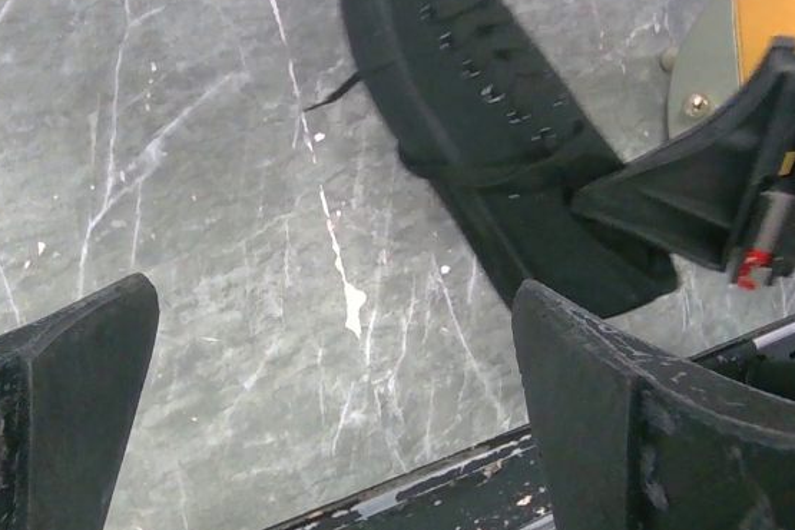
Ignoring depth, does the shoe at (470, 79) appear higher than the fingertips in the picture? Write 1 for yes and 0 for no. 1
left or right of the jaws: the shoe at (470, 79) right
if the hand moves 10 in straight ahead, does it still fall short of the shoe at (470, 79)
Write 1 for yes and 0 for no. 0
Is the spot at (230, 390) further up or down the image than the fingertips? down
